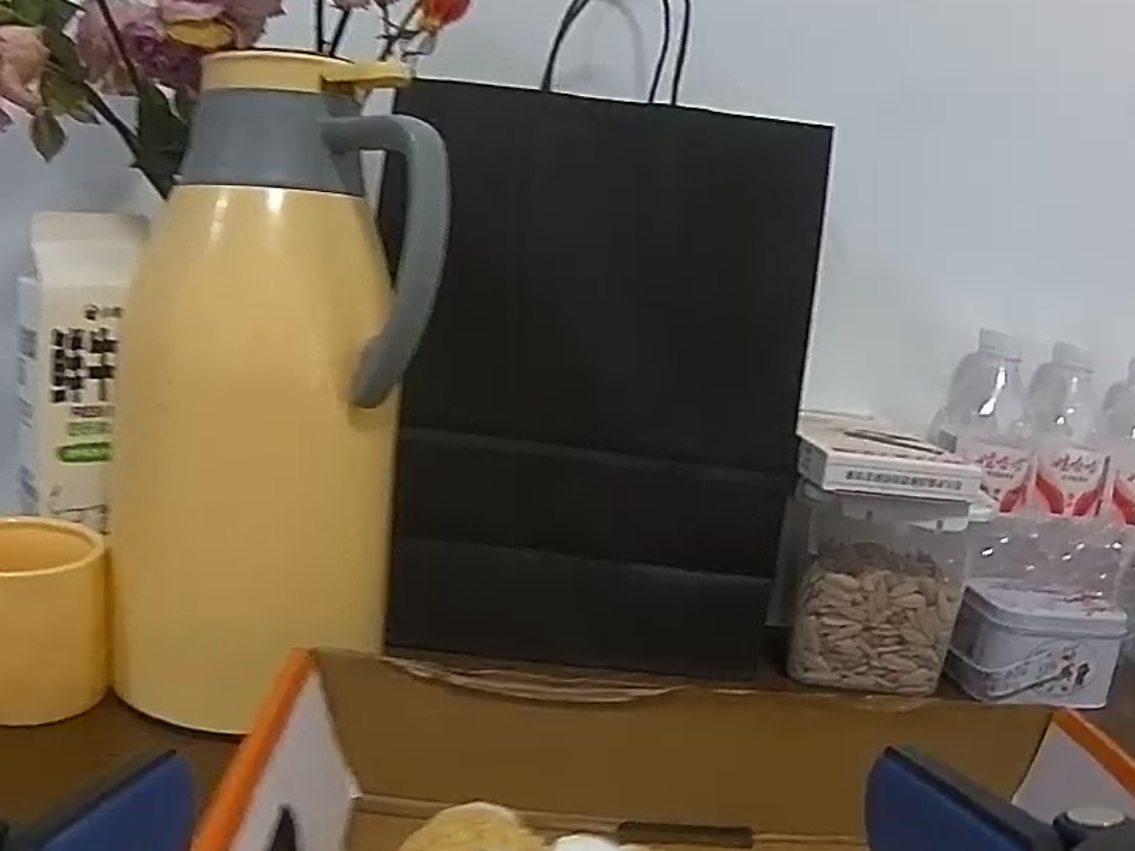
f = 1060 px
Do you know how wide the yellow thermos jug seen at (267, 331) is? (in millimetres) The width of the yellow thermos jug seen at (267, 331) is 128 mm.
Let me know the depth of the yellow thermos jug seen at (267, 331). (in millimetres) From where the picture was taken, the yellow thermos jug seen at (267, 331) is about 438 mm away.
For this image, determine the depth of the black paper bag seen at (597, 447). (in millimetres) From the viewpoint of this photo, the black paper bag seen at (597, 447) is 597 mm away.
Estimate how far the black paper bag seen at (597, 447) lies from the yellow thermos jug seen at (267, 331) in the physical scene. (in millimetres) The distance of the yellow thermos jug seen at (267, 331) from the black paper bag seen at (597, 447) is about 222 mm.
